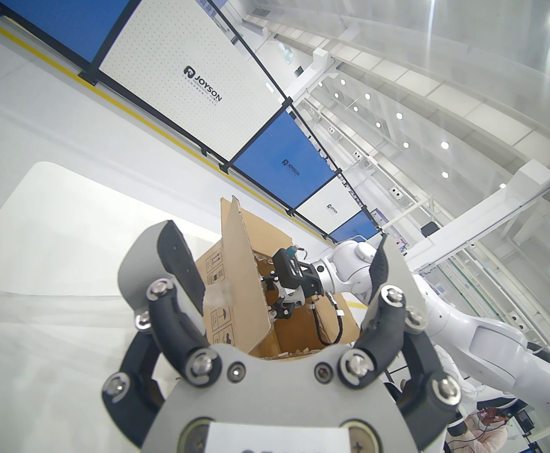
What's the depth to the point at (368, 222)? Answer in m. The depth is 4.40 m.
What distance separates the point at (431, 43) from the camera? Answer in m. The camera is 3.91 m from the point at (431, 43).
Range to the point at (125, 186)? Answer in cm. Roughly 136 cm.
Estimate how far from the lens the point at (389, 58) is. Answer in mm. 5053 mm or so.
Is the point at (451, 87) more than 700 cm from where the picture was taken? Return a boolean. False
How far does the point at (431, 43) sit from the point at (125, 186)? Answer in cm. Around 617 cm, point to point.
